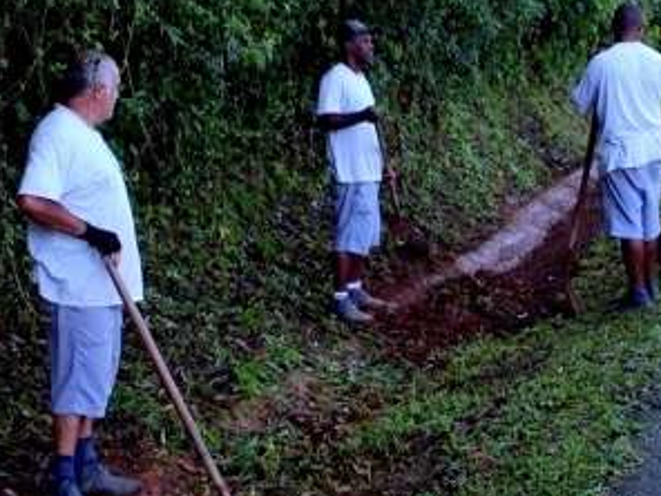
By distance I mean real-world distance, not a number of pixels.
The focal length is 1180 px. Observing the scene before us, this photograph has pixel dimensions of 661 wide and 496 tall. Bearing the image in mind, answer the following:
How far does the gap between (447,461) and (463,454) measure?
0.08 metres

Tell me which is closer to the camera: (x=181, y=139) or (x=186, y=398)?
(x=186, y=398)

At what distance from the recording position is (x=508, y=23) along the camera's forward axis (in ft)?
45.3

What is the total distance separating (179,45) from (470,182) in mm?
6154

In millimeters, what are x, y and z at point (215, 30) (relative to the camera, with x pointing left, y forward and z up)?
(613, 6324, 1166)

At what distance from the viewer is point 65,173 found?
15.4 feet

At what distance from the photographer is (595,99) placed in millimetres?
7748

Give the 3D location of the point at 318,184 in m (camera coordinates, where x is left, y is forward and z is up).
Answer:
(0.10, 9.67, 0.52)

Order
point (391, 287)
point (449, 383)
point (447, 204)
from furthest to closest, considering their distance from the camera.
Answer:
1. point (447, 204)
2. point (391, 287)
3. point (449, 383)

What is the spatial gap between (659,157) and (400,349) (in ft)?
7.01

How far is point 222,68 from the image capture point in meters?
6.81

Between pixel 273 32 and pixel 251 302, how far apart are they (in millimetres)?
1739

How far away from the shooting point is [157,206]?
7509 mm

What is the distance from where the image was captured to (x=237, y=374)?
652 centimetres

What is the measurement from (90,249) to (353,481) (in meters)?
1.70

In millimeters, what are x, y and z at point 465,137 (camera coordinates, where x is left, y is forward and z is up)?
(-1486, 12847, 1216)

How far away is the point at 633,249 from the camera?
765 cm

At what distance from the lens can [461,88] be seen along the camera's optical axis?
43.7ft

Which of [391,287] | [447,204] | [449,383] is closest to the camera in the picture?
[449,383]

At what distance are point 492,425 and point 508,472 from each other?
74 cm

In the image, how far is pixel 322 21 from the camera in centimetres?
922

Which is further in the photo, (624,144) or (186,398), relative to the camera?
(624,144)

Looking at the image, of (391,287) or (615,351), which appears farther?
(391,287)
